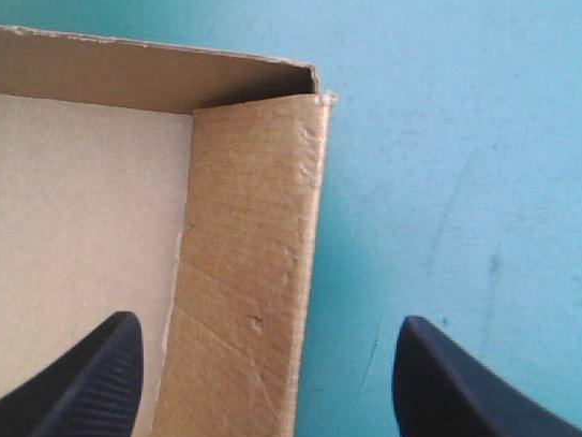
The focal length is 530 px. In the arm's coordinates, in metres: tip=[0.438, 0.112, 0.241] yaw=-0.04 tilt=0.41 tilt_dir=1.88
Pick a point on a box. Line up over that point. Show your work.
Box: pixel (105, 175)
Spot straight below the gripper: (285, 319)
Error right in the picture ≈ -0.107 m
Error up in the picture ≈ 0.053 m
Picture right, in the arm's axes = (cos(yaw), sin(yaw)) = (cos(-0.04), sin(-0.04)) = (0.999, -0.040)
Picture up, in the arm's axes = (-sin(yaw), cos(yaw)) = (0.040, 0.999)
Move = error right × picture right + error up × picture up = -0.107 × (0.999, -0.040) + 0.053 × (0.040, 0.999) = (-0.105, 0.057) m
Goal = tip + move = (0.438, 0.112) + (-0.105, 0.057) = (0.333, 0.169) m
Length of the move = √((-0.105)² + 0.057²) = 0.119 m
Lined up to begin with (within 0.02 m)? 0.119 ≥ 0.02, so no
